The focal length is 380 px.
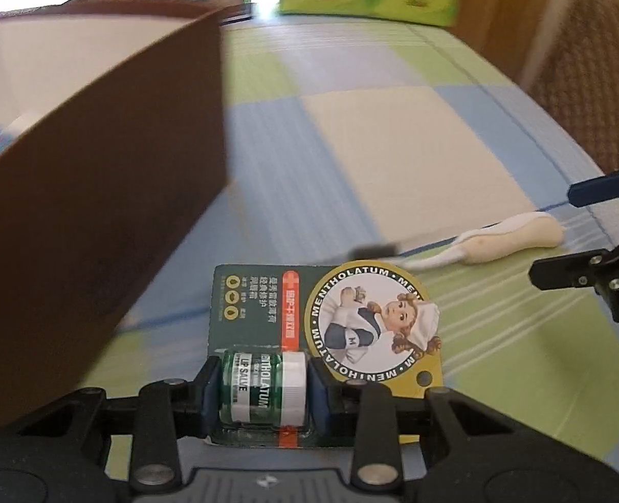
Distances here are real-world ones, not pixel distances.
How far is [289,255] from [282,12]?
0.387 m

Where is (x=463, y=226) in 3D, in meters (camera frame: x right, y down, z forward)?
(0.106, -0.018, 0.248)

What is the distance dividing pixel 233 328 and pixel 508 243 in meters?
0.187

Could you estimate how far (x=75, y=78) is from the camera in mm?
214

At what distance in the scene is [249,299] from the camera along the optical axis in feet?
0.523

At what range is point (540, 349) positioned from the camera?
0.645ft

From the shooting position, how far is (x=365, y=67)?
0.371 m

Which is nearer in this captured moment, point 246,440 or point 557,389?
point 246,440

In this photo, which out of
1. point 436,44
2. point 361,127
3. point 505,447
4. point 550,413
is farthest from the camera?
point 436,44

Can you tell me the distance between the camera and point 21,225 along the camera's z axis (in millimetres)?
94

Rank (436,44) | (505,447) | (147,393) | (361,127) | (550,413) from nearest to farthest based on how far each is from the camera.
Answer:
(505,447), (147,393), (550,413), (361,127), (436,44)

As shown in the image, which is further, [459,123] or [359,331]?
[459,123]

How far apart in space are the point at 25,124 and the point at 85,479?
0.345 meters

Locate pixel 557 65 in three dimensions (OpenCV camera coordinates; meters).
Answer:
(0.559, -0.415, 0.640)

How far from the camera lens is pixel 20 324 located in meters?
0.105

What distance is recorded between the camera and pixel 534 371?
7.39 inches

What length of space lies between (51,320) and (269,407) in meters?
0.090

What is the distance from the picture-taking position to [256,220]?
23.3 cm

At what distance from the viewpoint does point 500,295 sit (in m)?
0.218

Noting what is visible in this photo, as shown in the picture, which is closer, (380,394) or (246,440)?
(380,394)

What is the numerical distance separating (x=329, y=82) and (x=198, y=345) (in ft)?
0.909

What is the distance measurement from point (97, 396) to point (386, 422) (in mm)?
70

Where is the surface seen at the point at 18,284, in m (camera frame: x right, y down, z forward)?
(-0.096, 0.010, 0.099)
